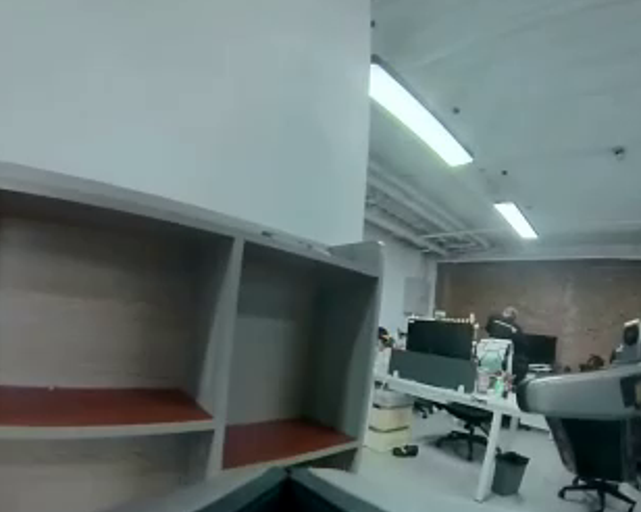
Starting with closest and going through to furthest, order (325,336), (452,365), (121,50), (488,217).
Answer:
1. (121,50)
2. (325,336)
3. (452,365)
4. (488,217)

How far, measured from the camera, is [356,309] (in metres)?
0.513

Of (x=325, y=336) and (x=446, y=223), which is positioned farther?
(x=446, y=223)

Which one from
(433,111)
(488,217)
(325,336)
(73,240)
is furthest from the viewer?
(488,217)

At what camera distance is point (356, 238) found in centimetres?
66.4

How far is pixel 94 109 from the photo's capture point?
1.128ft

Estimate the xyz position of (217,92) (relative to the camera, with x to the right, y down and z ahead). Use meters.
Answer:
(-0.157, -0.267, 0.470)

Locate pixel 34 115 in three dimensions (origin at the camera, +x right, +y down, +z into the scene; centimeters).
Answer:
(-34.3, -19.3, 29.1)

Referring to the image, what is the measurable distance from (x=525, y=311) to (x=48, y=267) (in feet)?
17.346

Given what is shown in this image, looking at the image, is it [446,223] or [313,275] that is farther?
[446,223]

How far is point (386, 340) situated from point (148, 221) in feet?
10.166

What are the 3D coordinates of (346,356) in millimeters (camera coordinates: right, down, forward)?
(46, 169, 509)

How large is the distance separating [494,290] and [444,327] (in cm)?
292.1

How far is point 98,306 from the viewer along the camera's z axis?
333 mm

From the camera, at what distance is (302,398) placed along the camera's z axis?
0.536 meters

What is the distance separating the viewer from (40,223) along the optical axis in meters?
0.293

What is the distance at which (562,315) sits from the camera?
388.1 centimetres

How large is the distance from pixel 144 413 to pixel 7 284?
22.8cm

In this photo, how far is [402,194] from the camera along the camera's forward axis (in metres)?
3.574

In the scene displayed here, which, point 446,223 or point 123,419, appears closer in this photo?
point 123,419

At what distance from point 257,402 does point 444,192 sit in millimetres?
3586

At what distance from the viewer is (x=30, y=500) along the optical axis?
8.67 inches

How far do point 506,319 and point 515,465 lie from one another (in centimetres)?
221.8
